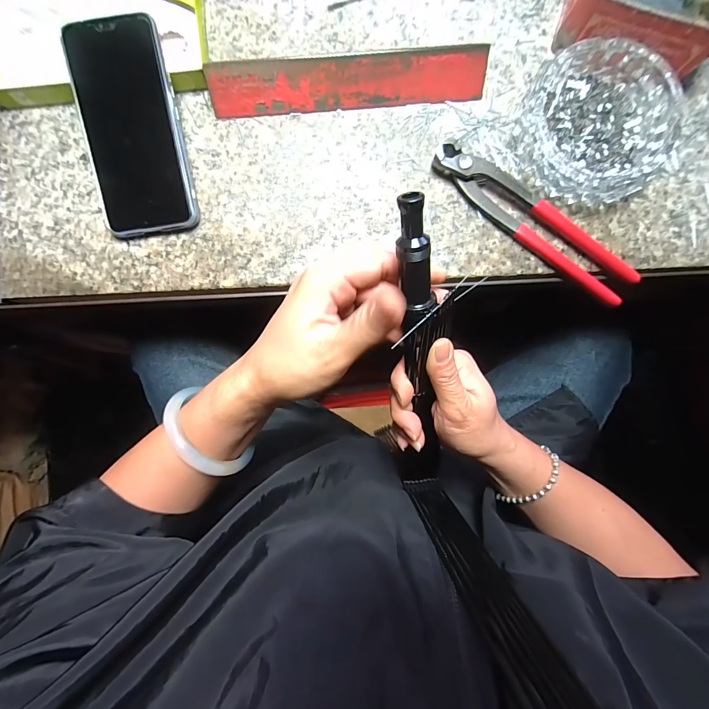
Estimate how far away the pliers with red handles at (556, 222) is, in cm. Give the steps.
Edges: (434, 156), (621, 300)
Actual size parallel to the image plane ≈ 20.0 cm
Apparent size = √((621 − 434)² + (300 − 156)²) = 236 px
Focal length ≈ 330 px
Depth = focal length × actual size / apparent size = 330 × 20.0 / 236 = 28.0 cm
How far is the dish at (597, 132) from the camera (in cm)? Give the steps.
Edges: (516, 122), (680, 121)
Actual size parallel to the image plane ≈ 13.8 cm
Apparent size = √((680 − 516)² + (122 − 121)²) = 164 px
Depth = focal length × actual size / apparent size = 330 × 13.8 / 164 = 27.8 cm
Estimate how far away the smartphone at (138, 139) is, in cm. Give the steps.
Edges: (105, 17), (156, 235)
Actual size parallel to the image plane ≈ 18.1 cm
Apparent size = √((156 − 105)² + (235 − 17)²) = 224 px
Depth = focal length × actual size / apparent size = 330 × 18.1 / 224 = 26.7 cm
